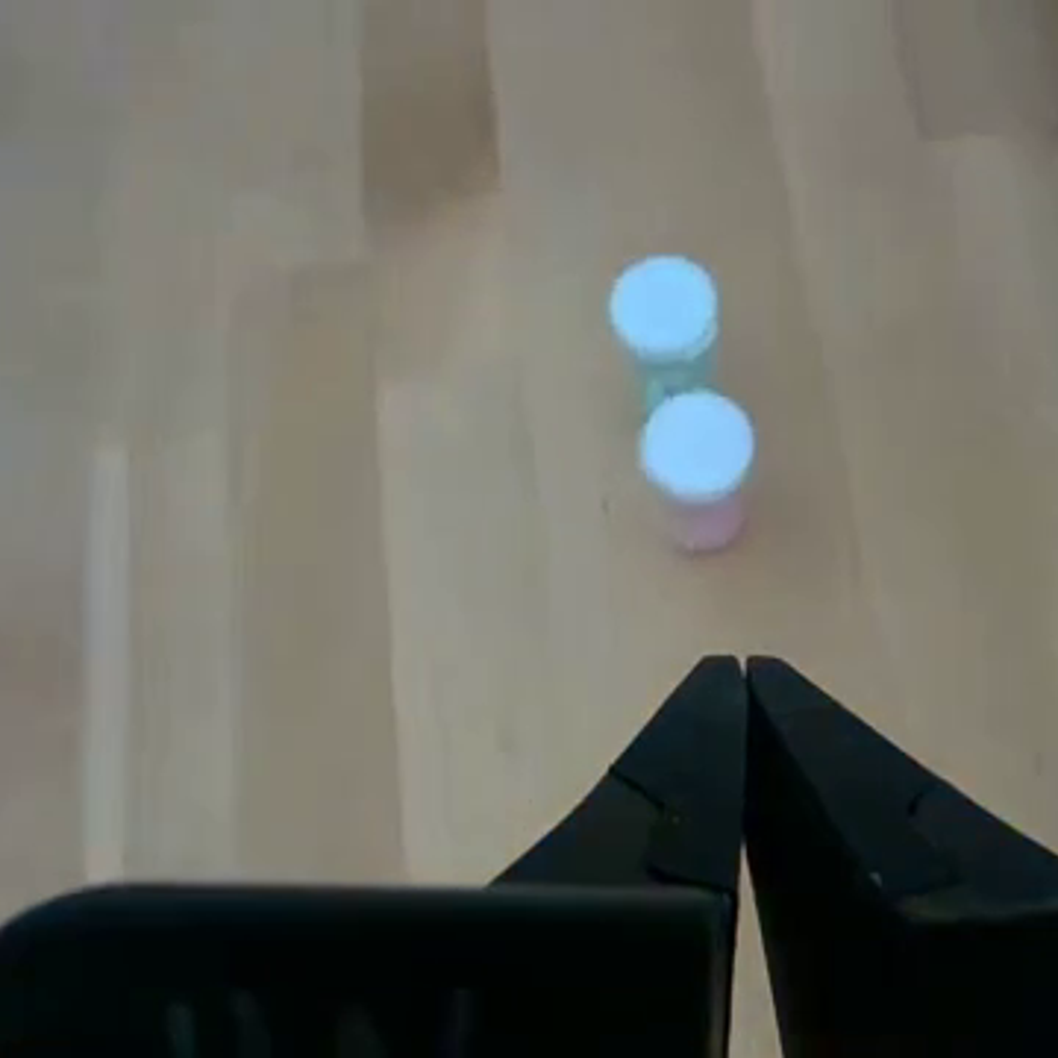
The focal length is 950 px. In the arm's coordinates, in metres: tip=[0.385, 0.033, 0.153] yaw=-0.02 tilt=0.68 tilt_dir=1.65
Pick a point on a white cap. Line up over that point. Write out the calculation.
White cap: pixel (695, 436)
Where the gripper would land: (742, 795)
Gap right in the image ≈ -0.010 m
Gap up in the image ≈ 0.078 m
Image right, in the arm's axes = (cos(yaw), sin(yaw)) = (cos(-0.02), sin(-0.02)) = (1.000, -0.020)
Image up, in the arm's axes = (-sin(yaw), cos(yaw)) = (0.020, 1.000)
Move = gap right · image right + gap up · image up = -0.010 · (1.000, -0.020) + 0.078 · (0.020, 1.000) = (-0.008, 0.078) m
Goal = tip + move = (0.385, 0.033) + (-0.008, 0.078) = (0.377, 0.111) m
Length of the move = √((-0.008)² + 0.078²) = 0.078 m
Lined up before moving (within 0.02 m)? 0.078 ≥ 0.02, so no
